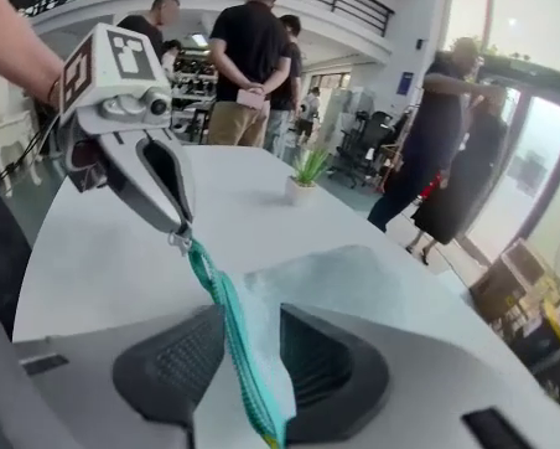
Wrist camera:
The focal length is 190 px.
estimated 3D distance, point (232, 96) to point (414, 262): 43.0 inches
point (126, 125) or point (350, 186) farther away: Point (350, 186)
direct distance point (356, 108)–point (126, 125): 165.5 inches
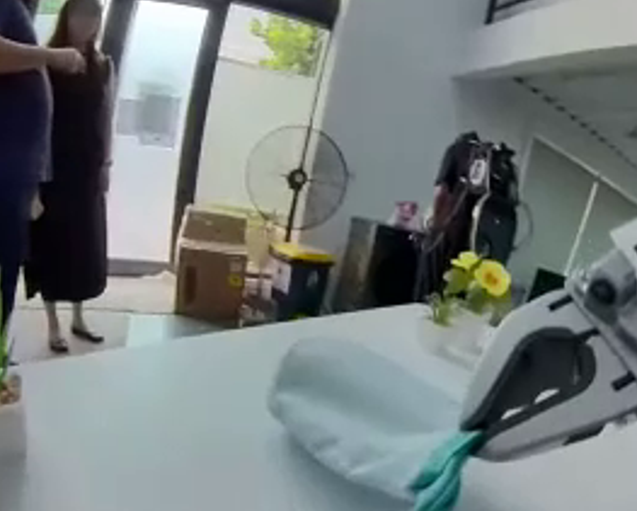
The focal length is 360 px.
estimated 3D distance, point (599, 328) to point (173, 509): 11.0 inches
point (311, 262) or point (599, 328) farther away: Point (311, 262)
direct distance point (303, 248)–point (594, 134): 150.0 inches
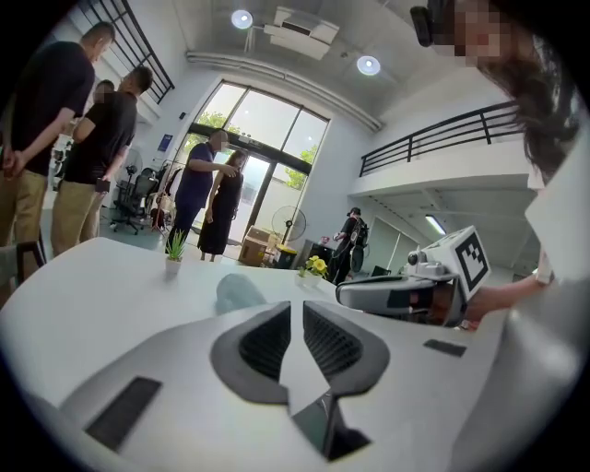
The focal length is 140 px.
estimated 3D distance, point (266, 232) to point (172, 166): 109.7 inches
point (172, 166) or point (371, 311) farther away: Point (172, 166)
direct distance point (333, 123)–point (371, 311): 178.8 inches
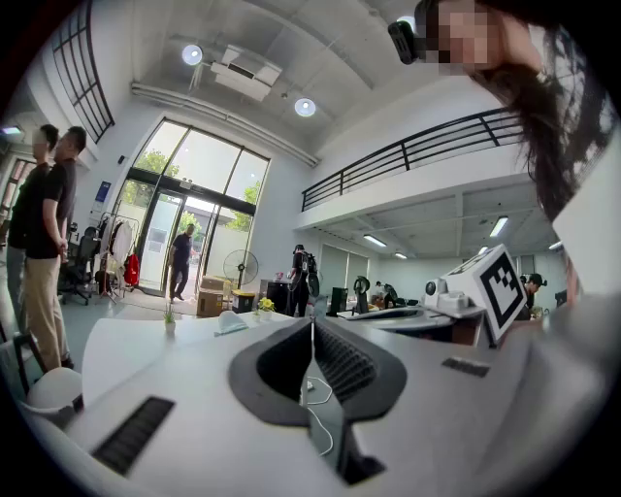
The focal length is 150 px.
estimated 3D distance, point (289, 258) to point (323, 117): 167.4 inches
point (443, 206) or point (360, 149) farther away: Point (360, 149)
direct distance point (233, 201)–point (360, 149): 135.6 inches
